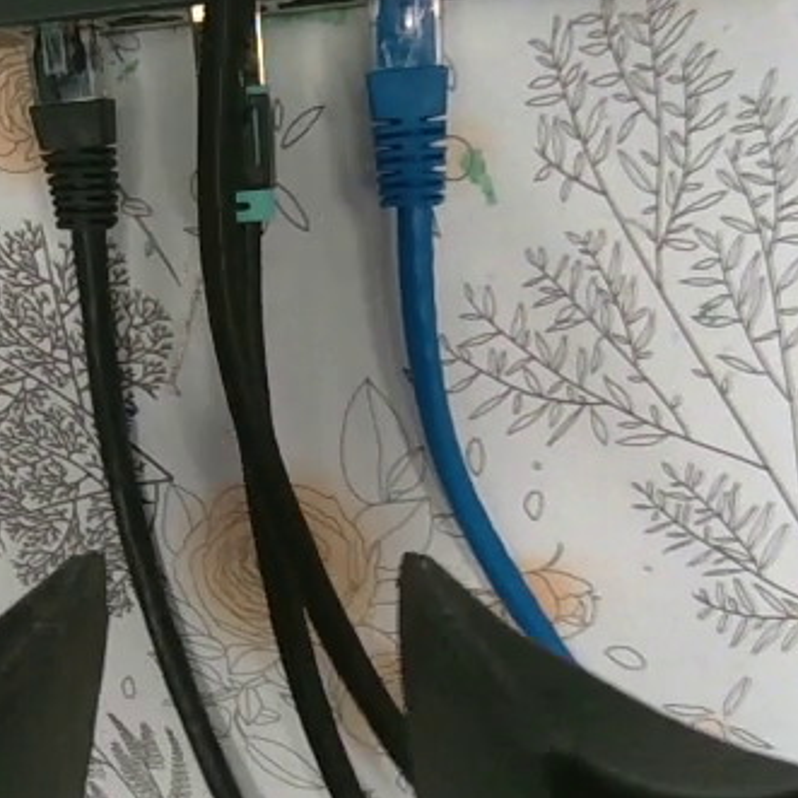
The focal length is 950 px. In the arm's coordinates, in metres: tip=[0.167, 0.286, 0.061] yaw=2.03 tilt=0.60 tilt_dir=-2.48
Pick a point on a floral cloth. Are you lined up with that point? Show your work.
Floral cloth: pixel (734, 292)
Going straight down, the gripper lands at: (279, 505)
Offset right in the picture ~ 0.082 m
Offset up in the picture ~ 0.040 m
Picture right, in the arm's axes = (cos(yaw), sin(yaw)) = (cos(2.03), sin(2.03)) = (-0.443, 0.896)
Picture up, in the arm's axes = (-sin(yaw), cos(yaw)) = (-0.896, -0.443)
Move = offset right * picture right + offset up * picture up = 0.082 * (-0.443, 0.896) + 0.040 * (-0.896, -0.443) = (-0.072, 0.056) m
Target = tip + move = (0.167, 0.286) + (-0.072, 0.056) = (0.095, 0.342) m
Distance to move = sqrt((-0.072)**2 + 0.056**2) = 0.091 m
Lined up (within 0.02 m)? 0.091 >= 0.02, so no
